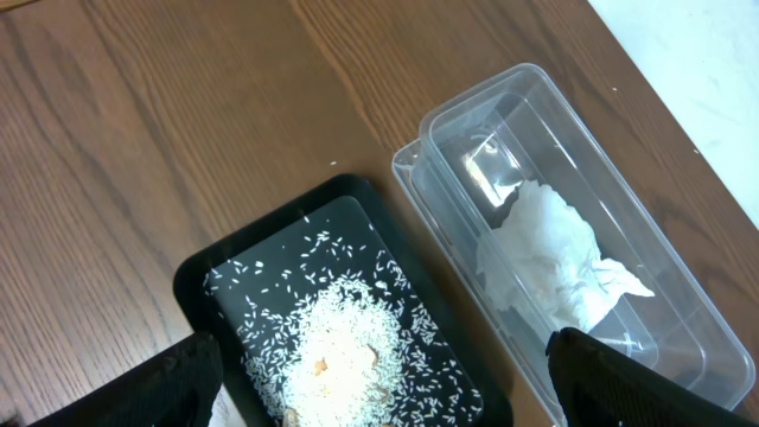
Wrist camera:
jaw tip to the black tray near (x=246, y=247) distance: 294mm
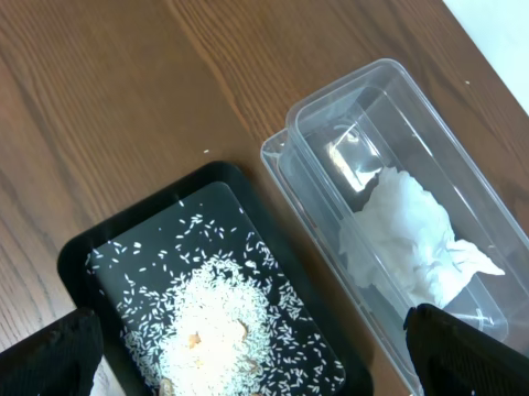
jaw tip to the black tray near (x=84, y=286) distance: 298mm
